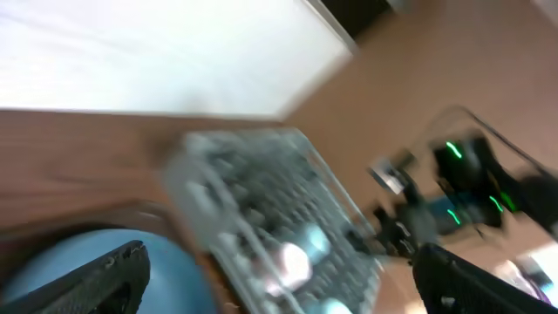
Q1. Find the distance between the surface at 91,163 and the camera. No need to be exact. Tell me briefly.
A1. 419 mm from the camera.

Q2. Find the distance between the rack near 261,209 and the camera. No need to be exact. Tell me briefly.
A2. 586 mm from the camera.

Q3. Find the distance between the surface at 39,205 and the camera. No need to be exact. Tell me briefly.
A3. 337 mm from the camera.

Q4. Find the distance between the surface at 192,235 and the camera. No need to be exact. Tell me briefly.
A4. 466 mm from the camera.

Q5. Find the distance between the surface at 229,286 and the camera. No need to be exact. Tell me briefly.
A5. 462 mm from the camera.

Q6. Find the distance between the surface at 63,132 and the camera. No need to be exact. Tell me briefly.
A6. 417 mm from the camera.

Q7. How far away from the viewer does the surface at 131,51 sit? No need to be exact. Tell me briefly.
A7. Approximately 423 mm.

